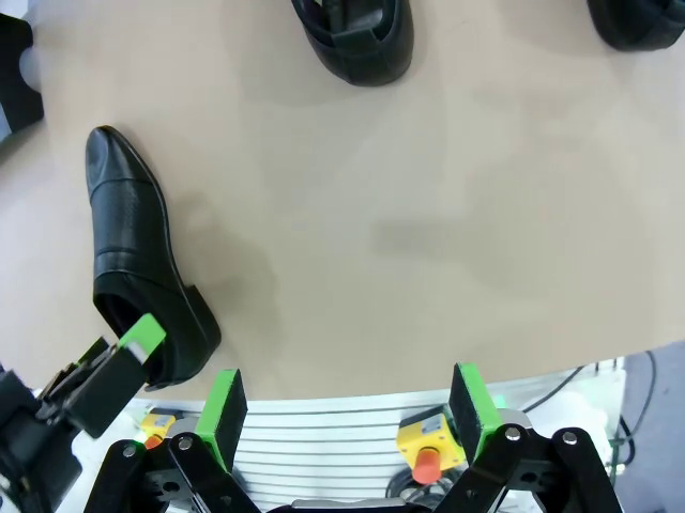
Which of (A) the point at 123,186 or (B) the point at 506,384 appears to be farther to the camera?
(B) the point at 506,384

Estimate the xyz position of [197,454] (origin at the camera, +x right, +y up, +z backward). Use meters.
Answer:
(-0.038, -0.050, -0.088)

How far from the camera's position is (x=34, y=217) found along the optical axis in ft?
1.387

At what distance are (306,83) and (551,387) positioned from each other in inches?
19.22

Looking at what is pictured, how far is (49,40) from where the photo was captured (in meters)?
0.336

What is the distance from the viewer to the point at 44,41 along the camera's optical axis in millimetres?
338

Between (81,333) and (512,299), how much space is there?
546mm

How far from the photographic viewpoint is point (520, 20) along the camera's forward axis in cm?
24.8

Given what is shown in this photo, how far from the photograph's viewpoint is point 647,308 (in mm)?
291

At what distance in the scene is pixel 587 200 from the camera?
0.918 feet

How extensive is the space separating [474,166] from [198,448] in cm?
28.1

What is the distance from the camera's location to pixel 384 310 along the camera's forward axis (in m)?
0.349

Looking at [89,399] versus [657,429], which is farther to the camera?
[657,429]

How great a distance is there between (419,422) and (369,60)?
46.7 centimetres

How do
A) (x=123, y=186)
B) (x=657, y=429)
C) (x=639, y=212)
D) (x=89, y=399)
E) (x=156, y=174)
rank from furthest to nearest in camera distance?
(x=657, y=429), (x=156, y=174), (x=123, y=186), (x=639, y=212), (x=89, y=399)

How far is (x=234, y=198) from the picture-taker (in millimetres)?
348

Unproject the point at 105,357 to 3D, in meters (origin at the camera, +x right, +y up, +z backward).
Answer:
(-0.157, -0.063, -0.219)

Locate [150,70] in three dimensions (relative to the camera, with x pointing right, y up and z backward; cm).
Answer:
(-19.4, 19.6, -32.5)

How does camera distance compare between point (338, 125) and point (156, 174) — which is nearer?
point (338, 125)

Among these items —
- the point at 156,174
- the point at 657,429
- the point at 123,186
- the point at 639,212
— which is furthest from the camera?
the point at 657,429

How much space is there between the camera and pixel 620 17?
0.636ft

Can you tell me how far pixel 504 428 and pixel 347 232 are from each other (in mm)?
254
